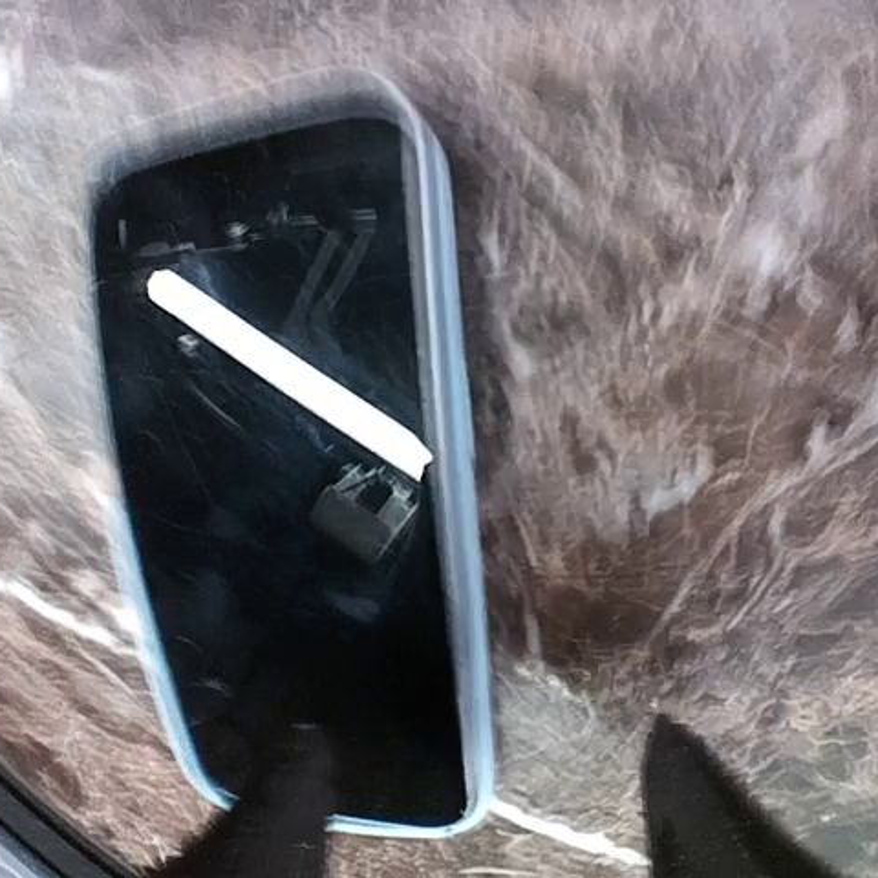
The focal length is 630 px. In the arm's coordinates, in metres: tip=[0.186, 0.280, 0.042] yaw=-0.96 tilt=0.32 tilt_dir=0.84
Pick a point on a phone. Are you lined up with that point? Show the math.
Phone: at (280, 319)
Going straight down, the gripper lands at: (500, 670)
Offset right in the picture ≈ -0.040 m
Offset up in the picture ≈ 0.072 m
Picture right, in the arm's axes = (cos(yaw), sin(yaw)) = (cos(-0.96), sin(-0.96)) = (0.574, -0.819)
Picture up, in the arm's axes = (-sin(yaw), cos(yaw)) = (0.819, 0.574)
Move = offset right · picture right + offset up · picture up = -0.040 · (0.574, -0.819) + 0.072 · (0.819, 0.574) = (0.036, 0.074) m
New position = tip + move = (0.186, 0.280) + (0.036, 0.074) = (0.222, 0.354) m
Distance to move = √(0.036² + 0.074²) = 0.082 m
Lined up (within 0.02 m)? 0.082 ≥ 0.02, so no
